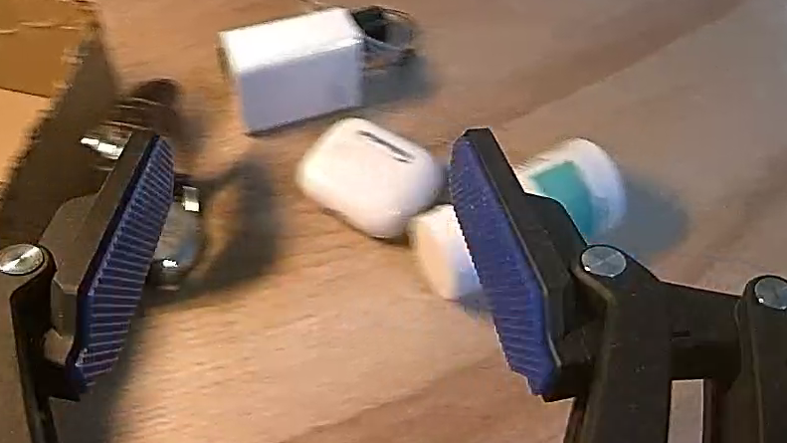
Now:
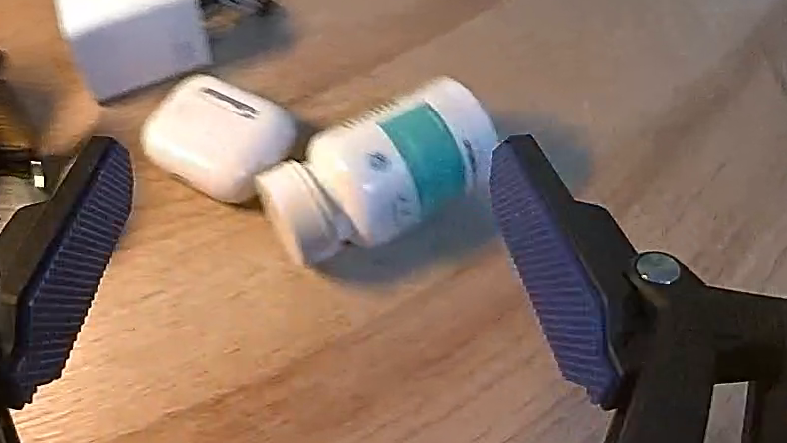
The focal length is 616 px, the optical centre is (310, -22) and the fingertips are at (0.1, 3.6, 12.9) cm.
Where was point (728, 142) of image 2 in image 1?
out of view
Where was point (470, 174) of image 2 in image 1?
[598, 223]
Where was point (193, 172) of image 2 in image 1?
[347, 208]
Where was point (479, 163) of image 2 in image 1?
[608, 215]
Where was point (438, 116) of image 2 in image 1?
[581, 175]
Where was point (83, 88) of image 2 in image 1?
[234, 119]
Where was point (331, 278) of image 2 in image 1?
[469, 310]
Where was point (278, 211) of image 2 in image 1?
[436, 249]
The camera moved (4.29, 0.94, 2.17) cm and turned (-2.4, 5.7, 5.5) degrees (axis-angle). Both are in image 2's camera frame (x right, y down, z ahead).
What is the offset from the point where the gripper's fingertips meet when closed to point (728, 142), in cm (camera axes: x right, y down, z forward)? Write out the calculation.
In image 1: out of view, so can't triangulate
Depth by eye: about 21.7 cm
Right of the camera: about 18.3 cm
Down from the camera: about 7.2 cm
Offset = (right, down, depth) - fingertips = (18.3, 7.2, 21.7) - (0.1, 3.6, 12.9) = (18.2, 3.6, 8.8) cm
Is that point where the fingertips would close? no
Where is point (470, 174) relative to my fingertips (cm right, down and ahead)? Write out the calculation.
In image 1: (598, 223)
Lens distortion: too large to triangulate
Depth by eye: about 19.1 cm
Right of the camera: about 5.3 cm
Down from the camera: about 6.5 cm
Offset = (right, down, depth) - fingertips = (5.3, 6.5, 19.1) - (0.1, 3.6, 12.9) = (5.2, 2.9, 6.2) cm
Is that point where the fingertips would close? no
